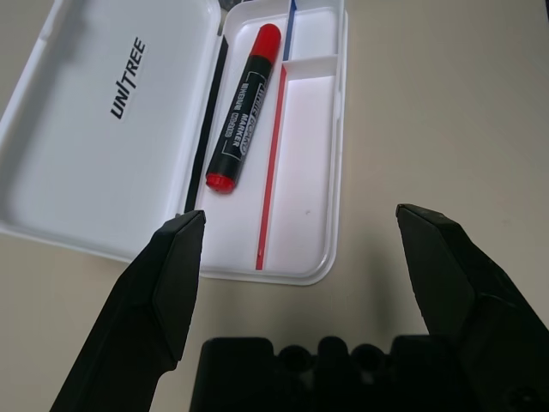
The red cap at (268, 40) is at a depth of 23 cm.
